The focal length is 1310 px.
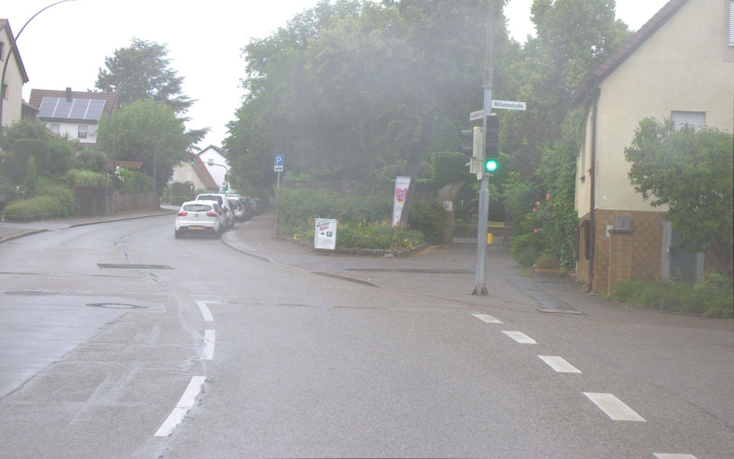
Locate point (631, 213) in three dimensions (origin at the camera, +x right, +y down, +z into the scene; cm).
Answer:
(541, -24, 2659)

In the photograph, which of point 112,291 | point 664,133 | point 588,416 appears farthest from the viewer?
point 664,133

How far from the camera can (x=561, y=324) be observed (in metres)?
19.4

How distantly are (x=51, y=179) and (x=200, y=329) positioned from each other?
203ft

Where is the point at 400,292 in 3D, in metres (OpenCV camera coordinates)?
(0.68, 1.28, 25.12)

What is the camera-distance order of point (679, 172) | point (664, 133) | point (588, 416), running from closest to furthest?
point (588, 416) < point (679, 172) < point (664, 133)

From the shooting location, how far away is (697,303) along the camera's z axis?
900 inches

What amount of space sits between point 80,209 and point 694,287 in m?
52.5

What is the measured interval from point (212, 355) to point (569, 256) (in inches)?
849

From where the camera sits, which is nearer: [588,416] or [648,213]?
[588,416]

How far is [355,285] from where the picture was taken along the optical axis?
1037 inches

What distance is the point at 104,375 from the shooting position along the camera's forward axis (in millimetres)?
11532

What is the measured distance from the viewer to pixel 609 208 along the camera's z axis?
26.7m

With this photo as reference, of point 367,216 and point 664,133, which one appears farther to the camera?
point 367,216

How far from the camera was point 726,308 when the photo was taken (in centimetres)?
2223

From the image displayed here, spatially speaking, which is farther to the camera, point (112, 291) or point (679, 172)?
point (679, 172)

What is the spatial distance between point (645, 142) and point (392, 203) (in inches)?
865

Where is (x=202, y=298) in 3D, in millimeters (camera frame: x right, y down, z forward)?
(-2570, 1161, 20773)

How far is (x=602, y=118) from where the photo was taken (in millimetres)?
28992

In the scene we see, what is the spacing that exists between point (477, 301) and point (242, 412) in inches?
535

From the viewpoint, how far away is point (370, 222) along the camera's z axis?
43.0 metres

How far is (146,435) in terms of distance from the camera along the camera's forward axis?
28.8 ft

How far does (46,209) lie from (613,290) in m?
43.6
